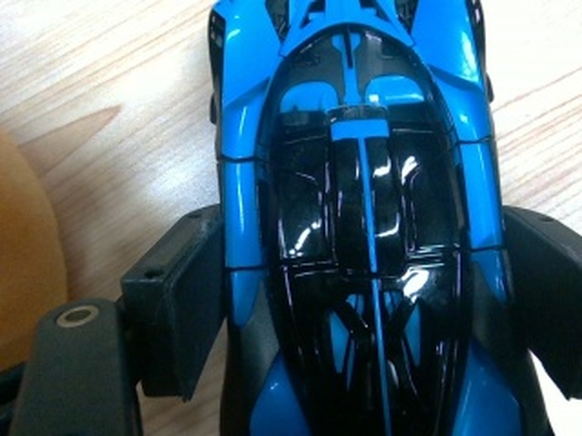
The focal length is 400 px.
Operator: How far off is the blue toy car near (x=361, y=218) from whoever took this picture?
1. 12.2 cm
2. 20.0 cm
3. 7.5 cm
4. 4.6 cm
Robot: 3.
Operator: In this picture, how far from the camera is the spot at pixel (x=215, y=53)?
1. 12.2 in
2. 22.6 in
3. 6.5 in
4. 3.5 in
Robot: 4.
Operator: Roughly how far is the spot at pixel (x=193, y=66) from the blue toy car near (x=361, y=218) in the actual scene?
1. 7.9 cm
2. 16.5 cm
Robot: 1.
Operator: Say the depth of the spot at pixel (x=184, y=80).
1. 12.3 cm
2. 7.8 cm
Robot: 1.
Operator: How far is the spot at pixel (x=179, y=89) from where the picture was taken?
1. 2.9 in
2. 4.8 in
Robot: 2.
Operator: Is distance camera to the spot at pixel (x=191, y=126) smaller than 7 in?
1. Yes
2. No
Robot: 1.
